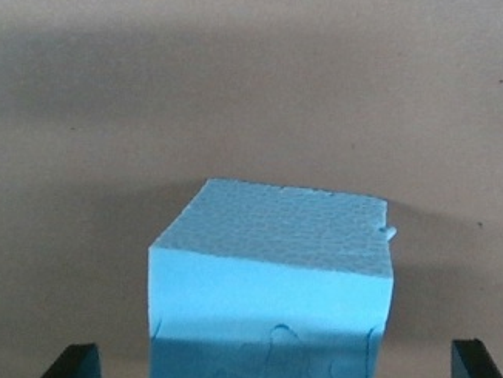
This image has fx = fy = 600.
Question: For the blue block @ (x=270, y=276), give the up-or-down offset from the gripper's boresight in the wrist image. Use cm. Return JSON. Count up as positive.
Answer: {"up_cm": 3.2}

